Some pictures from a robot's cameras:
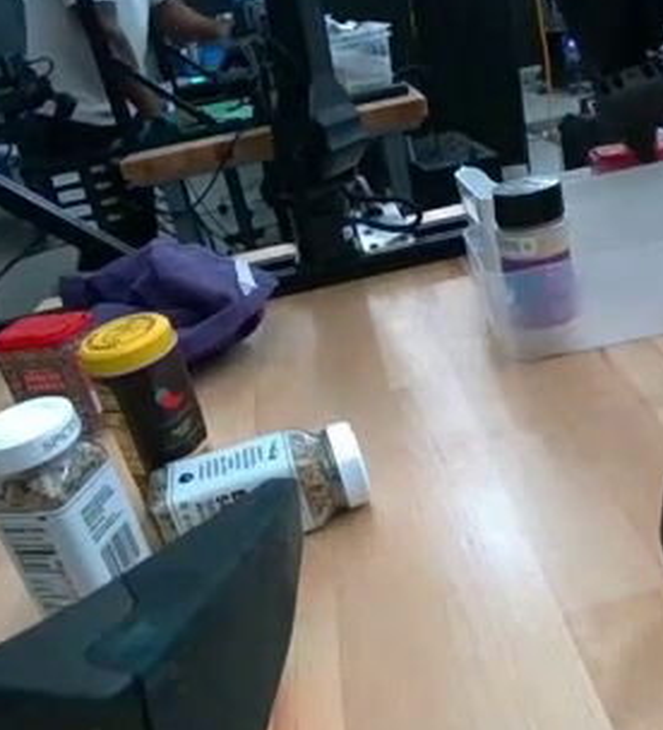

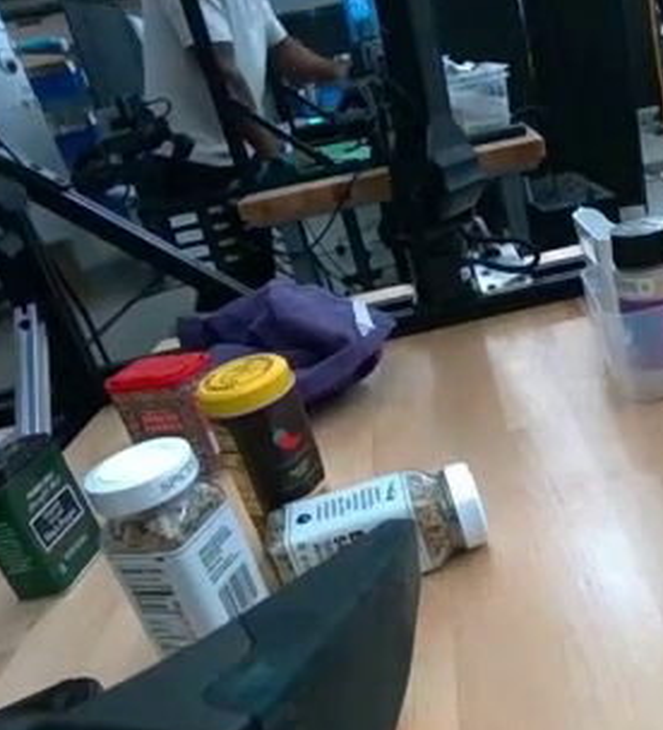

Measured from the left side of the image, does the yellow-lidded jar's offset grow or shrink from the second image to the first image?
shrink
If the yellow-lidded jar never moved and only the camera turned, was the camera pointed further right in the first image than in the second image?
yes
